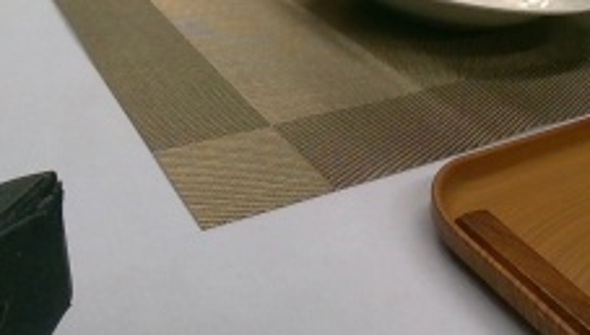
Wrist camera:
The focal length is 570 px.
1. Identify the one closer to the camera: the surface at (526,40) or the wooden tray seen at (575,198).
the wooden tray seen at (575,198)
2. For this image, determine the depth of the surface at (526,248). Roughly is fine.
18 cm
